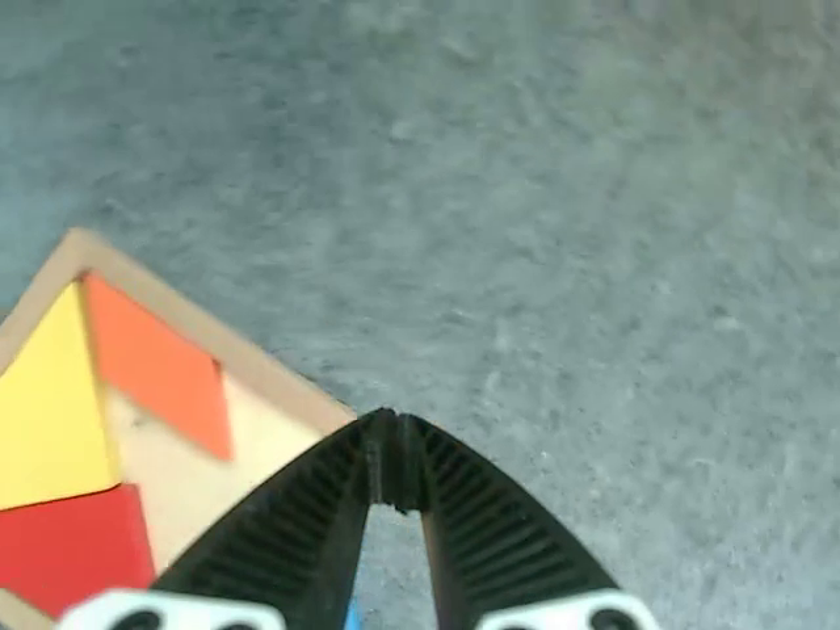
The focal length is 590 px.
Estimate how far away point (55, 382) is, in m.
0.193
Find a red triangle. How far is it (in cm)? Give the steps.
Location: (167, 374)
Endpoints: (134, 400), (180, 336)
Size in the image = √((180 - 134)² + (400 - 336)²) = 79 px
Real size ≈ 2.5 cm
Distance from the camera = focal length × real size / size in the image = 590 × 2.5 / 79 = 18.7 cm
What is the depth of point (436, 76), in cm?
20.9
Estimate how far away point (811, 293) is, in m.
0.222
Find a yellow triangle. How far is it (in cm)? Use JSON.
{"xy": [57, 453], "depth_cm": 19.4}
